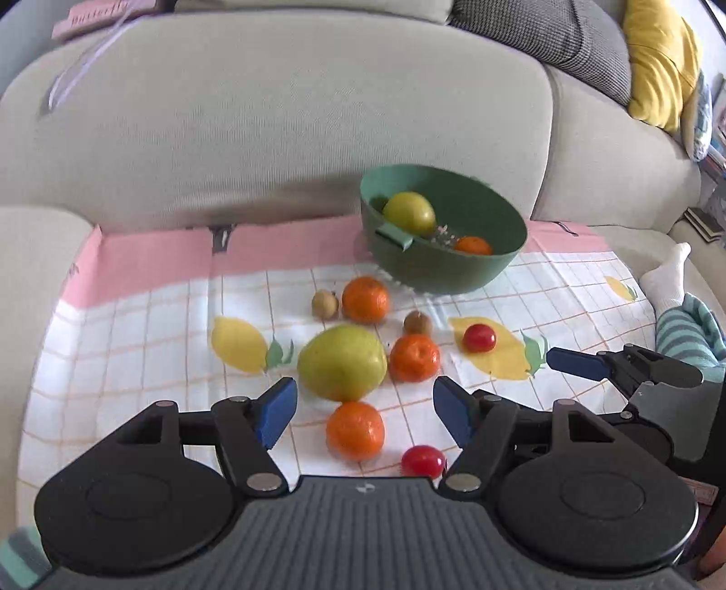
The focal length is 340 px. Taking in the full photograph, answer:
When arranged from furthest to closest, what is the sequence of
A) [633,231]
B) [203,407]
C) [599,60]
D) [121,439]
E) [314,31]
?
1. [633,231]
2. [599,60]
3. [314,31]
4. [203,407]
5. [121,439]

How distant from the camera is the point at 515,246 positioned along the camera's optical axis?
345 millimetres

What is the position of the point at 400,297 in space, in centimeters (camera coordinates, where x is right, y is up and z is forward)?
(3.8, 0.6, 35.6)

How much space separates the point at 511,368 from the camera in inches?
12.68

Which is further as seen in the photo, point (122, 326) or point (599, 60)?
point (599, 60)

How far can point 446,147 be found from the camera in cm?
44.4

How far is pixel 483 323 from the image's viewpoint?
0.353 metres

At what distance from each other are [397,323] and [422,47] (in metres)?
0.378

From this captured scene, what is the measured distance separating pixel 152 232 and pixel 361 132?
0.311 meters

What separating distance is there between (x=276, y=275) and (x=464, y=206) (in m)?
0.261

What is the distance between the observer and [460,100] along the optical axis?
411mm

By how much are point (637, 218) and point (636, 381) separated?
80.5cm

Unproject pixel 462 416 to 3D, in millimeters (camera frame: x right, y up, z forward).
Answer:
(33, -38, 107)

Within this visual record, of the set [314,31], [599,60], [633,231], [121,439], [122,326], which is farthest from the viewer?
[633,231]

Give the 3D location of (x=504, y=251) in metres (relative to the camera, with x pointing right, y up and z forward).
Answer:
(0.163, 0.060, 0.369)

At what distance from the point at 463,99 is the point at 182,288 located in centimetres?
44.6

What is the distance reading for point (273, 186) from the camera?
1.345 feet

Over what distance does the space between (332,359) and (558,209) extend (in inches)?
22.64

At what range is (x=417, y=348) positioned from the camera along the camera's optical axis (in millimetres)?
280

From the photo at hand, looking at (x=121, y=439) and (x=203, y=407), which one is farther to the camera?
(x=203, y=407)

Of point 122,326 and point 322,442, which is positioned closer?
point 322,442

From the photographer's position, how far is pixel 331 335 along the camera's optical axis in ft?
0.828

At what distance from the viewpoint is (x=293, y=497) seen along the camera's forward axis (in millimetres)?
56
